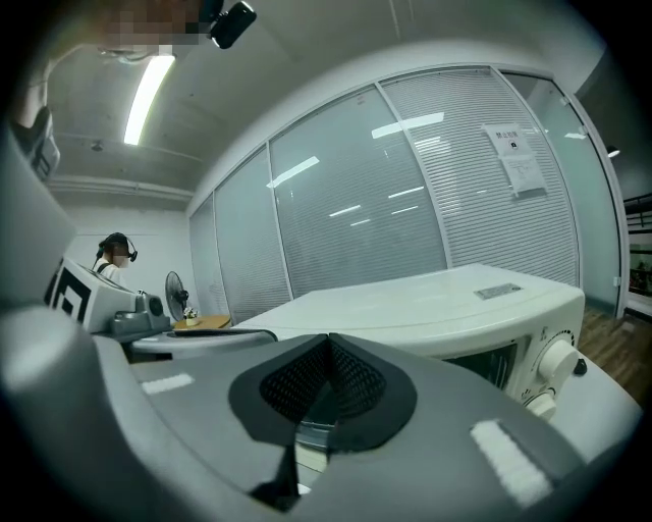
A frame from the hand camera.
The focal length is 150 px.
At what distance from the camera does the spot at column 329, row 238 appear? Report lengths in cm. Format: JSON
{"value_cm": 101.1}
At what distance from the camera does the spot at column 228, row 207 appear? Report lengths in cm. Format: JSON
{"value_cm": 154.6}
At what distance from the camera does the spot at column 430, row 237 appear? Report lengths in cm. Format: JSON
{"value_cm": 73.5}
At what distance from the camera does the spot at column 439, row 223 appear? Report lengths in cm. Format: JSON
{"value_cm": 70.1}
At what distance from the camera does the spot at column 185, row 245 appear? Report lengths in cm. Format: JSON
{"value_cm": 213.6}
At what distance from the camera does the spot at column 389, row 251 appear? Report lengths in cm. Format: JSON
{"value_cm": 84.3}
